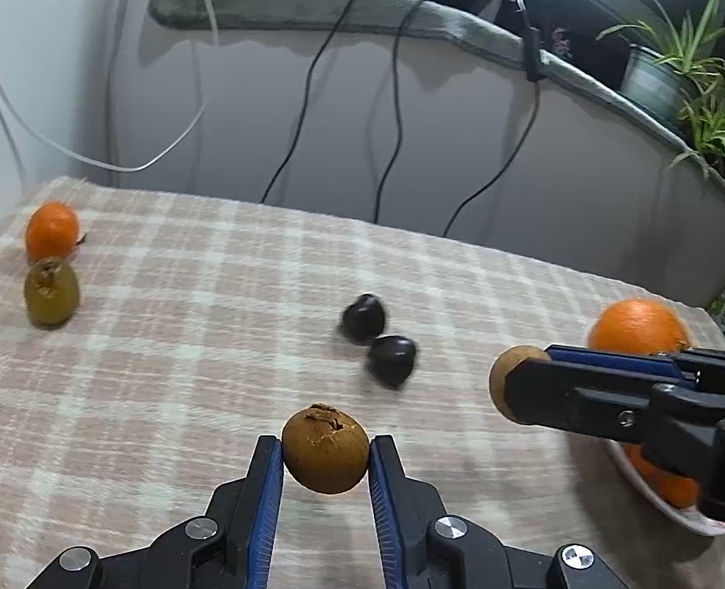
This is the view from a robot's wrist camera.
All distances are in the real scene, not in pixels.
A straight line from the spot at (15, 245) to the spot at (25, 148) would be 10.3 centimetres long.
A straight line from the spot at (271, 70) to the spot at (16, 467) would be 43.1 centimetres long.
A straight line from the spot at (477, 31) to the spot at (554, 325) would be 32.9 centimetres long.
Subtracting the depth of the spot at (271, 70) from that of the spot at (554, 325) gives -9.9 centimetres.
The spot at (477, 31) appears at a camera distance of 39.4 centimetres.
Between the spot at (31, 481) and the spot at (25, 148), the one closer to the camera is the spot at (31, 481).
